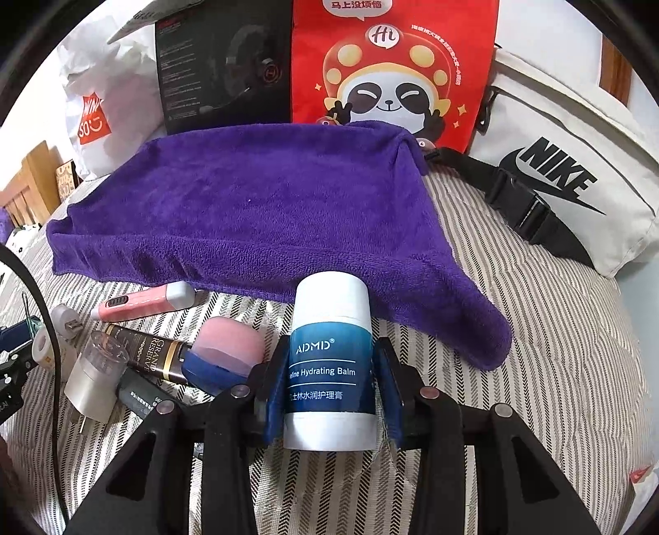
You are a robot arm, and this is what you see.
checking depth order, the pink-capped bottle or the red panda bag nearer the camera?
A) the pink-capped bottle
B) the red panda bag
A)

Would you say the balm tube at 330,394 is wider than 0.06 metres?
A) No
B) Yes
A)

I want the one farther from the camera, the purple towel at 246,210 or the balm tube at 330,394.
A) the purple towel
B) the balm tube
A)

